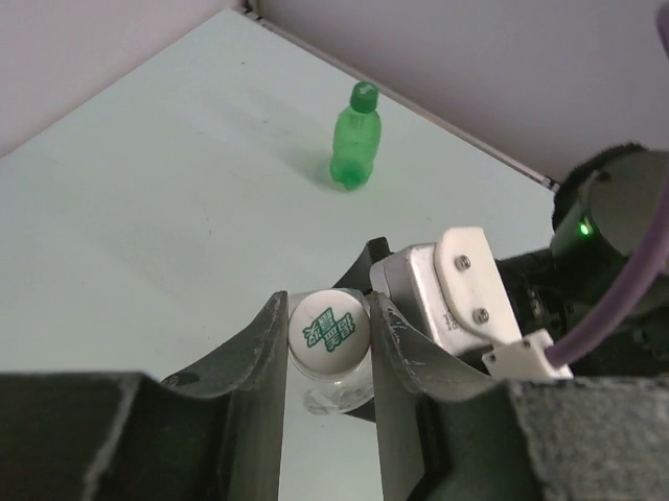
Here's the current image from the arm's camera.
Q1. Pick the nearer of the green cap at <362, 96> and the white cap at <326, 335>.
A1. the white cap

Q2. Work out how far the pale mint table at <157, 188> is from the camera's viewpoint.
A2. approximately 22 inches

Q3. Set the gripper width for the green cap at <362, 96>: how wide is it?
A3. approximately 1 inch

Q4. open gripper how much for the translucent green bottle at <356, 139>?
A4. approximately 2 inches

